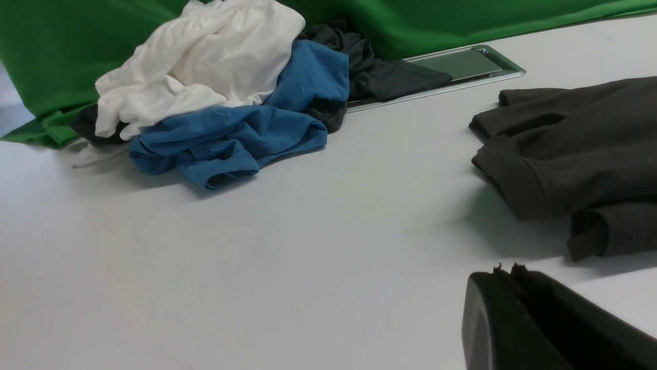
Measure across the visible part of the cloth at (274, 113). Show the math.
True size ≈ 21.0 cm
Edges: (179, 170), (347, 71)
Apparent size = √((347 − 179)² + (170 − 71)²) = 195 px
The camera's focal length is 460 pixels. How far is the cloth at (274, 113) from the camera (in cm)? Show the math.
Depth = focal length × true size / apparent size = 460 × 21.0 / 195 = 49.5 cm
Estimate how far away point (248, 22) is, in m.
0.52
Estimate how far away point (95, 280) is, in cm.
36.4
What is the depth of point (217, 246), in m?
0.38
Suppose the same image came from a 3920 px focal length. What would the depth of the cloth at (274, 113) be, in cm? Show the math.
Depth = focal length × true size / apparent size = 3920 × 21.0 / 195 = 422.2 cm
